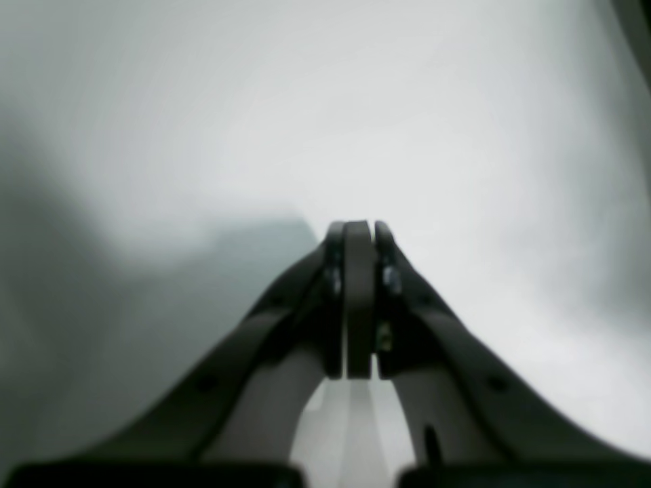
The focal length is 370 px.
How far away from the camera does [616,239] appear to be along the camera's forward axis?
137 millimetres

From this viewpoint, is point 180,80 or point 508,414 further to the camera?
point 180,80

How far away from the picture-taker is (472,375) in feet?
0.20

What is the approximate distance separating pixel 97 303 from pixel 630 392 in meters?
0.23

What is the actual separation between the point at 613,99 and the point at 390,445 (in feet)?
0.55

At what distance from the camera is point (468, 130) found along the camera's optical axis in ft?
0.50

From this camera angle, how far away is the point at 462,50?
6.08 inches

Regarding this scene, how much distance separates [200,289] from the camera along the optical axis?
16.9 centimetres

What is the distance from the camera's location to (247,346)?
71 millimetres

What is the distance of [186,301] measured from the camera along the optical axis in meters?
0.17

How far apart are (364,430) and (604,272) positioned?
0.378 ft

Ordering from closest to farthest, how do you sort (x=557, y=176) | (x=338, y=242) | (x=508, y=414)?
1. (x=508, y=414)
2. (x=338, y=242)
3. (x=557, y=176)

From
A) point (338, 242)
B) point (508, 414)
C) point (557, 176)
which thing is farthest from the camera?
point (557, 176)

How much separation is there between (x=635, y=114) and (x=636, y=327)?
0.279 feet

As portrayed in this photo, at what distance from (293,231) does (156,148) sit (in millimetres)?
77

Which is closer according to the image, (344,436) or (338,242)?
(338,242)

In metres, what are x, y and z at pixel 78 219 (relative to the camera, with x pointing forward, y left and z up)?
(0.183, 0.117, 0.011)

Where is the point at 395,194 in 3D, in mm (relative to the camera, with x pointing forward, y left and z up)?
(155, -30, 21)

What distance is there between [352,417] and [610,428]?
101 millimetres

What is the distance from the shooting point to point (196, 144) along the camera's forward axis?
0.574 ft

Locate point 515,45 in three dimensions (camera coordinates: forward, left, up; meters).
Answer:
(0.150, -0.081, 0.084)

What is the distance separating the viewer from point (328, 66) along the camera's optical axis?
0.544ft
